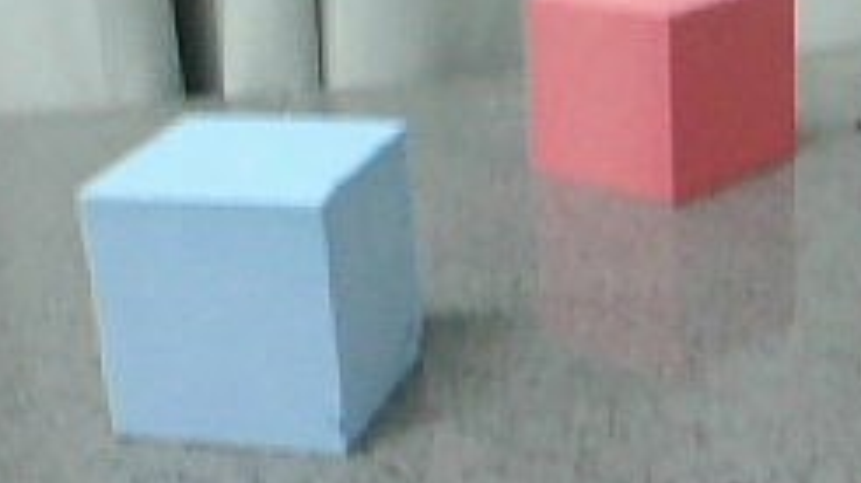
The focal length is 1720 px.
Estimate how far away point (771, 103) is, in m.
0.550
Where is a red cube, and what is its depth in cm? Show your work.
Position in the image: (659, 54)
Edges: (528, 85), (794, 79)
Size in pixels = sqrt((794 - 528)**2 + (85 - 79)**2) = 266 px
True size ~ 8.4 cm
Depth = focal length * true size / size in pixels = 1720 * 8.4 / 266 = 54.3 cm
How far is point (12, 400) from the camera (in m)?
0.438
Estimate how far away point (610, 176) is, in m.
0.546
